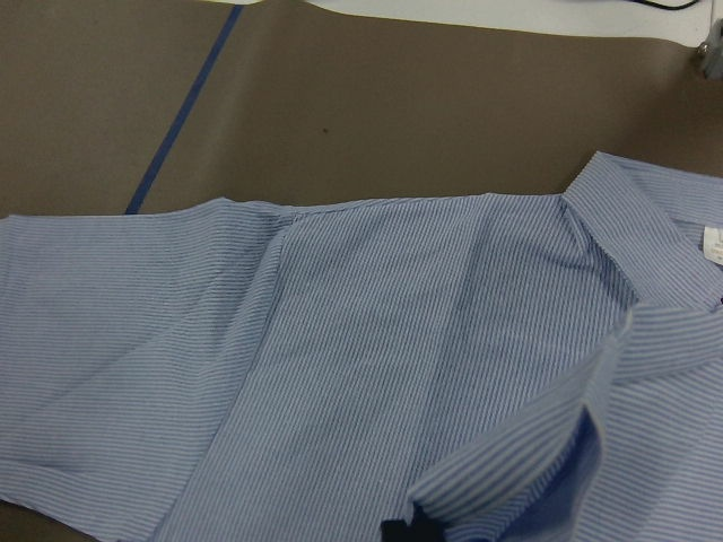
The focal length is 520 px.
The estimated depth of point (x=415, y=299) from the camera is 32.2 centimeters.
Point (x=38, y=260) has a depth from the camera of 37.7 centimeters.
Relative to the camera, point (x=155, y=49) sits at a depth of 45.1 centimeters.
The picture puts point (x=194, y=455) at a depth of 30.0 centimeters.
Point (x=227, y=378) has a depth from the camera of 31.5 centimeters.
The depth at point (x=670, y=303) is 29.4 centimeters.
